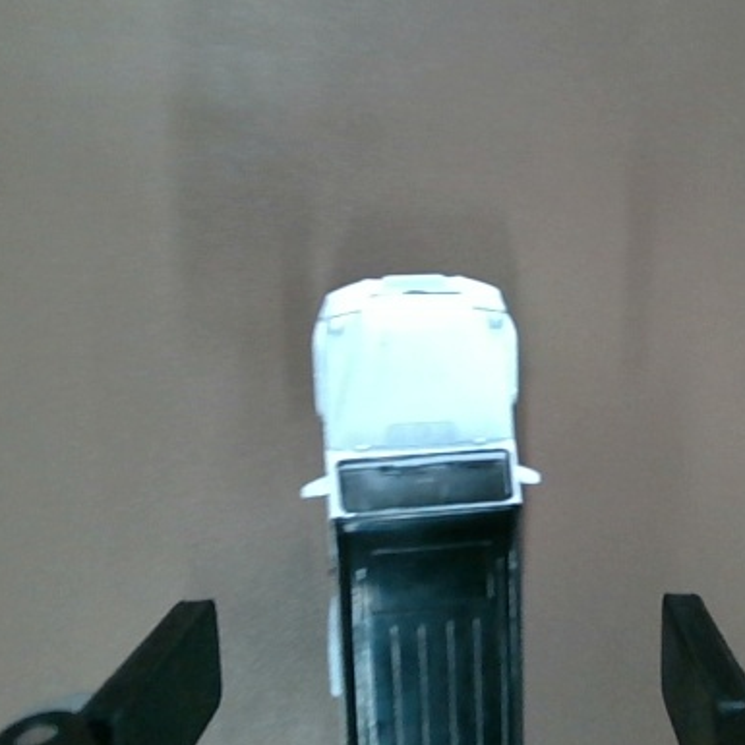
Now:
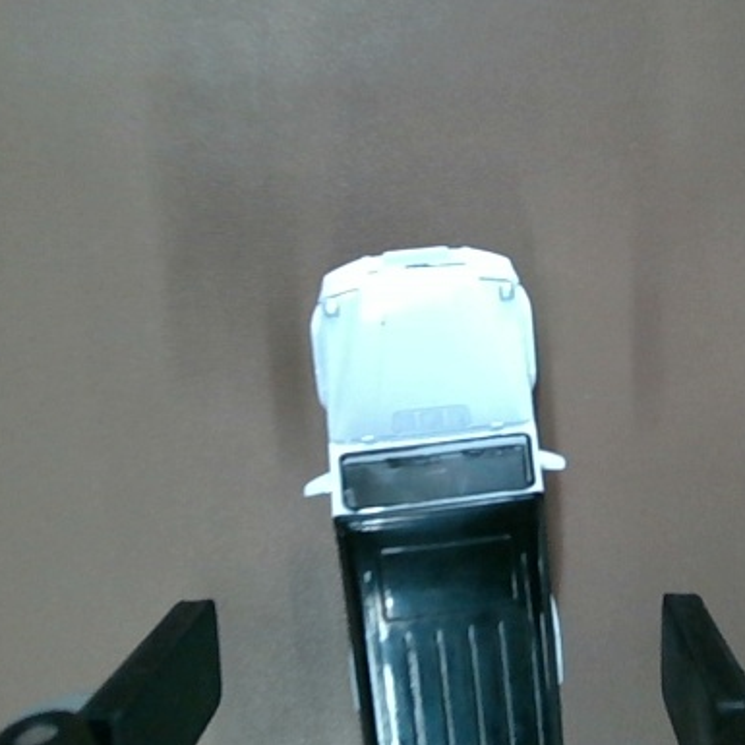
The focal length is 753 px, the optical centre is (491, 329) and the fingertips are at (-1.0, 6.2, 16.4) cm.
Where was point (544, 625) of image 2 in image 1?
[514, 620]
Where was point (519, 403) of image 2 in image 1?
[501, 422]
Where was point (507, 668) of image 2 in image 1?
[479, 659]
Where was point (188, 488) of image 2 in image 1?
[184, 480]
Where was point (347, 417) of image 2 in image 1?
[345, 427]
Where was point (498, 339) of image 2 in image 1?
[484, 363]
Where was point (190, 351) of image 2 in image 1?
[194, 351]
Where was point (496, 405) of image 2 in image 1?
[480, 423]
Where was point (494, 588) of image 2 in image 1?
[471, 587]
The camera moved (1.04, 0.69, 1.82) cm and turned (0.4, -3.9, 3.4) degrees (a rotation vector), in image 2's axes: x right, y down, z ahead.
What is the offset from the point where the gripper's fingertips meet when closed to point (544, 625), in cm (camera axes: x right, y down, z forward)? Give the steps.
In image 1: (514, 620)
Lens distortion: small
Corrected for the turn = (514, 620) rotated by (-0.4, 3.9, -3.4) degrees = (583, 624)
Disparity in x = 583 - 544 = 39 px
Pixels from centre = 583 - 491 = 92 px
Depth = (focal length · move right - pixels from centre · move ahead) / disparity = (753 · 1.04 - 92 · 1.82) / 39 = (783.12 - 167.44) / 39 = 615.68 / 39 = 15.8 cm
Right of the camera = (x - centre x) · depth / focal length = (544 - 491) · 15.8 / 753 = 1.1 cm
Down from the camera = (y - centre y) · depth / focal length = (625 - 329) · 15.8 / 753 = 6.2 cm
From the fingertips = (right, down, depth) - fingertips = (1.1, 6.2, 15.8) - (-1.0, 6.2, 16.4) = (2.1, 0.0, -0.6) cm
Between the fingers? maybe
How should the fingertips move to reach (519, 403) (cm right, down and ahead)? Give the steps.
In image 1: (501, 422)
Lens distortion: small
Corrected for the turn = (501, 422) rotated by (-0.4, 3.9, -3.4) degrees = (558, 425)
Disparity in x = 558 - 519 = 39 px
Pixels from centre = 558 - 491 = 67 px
Depth = (focal length · move right - pixels from centre · move ahead) / disparity = (753 · 1.04 - 67 · 1.82) / 39 = (783.12 - 121.94) / 39 = 661.18 / 39 = 17.0 cm
Right of the camera = (x - centre x) · depth / focal length = (519 - 491) · 17.0 / 753 = 0.6 cm
Down from the camera = (y - centre y) · depth / focal length = (403 - 329) · 17.0 / 753 = 1.7 cm
From the fingertips = (right, down, depth) - fingertips = (0.6, 1.7, 17.0) - (-1.0, 6.2, 16.4) = (1.6, -4.5, 0.6) cm
Between the fingers? no
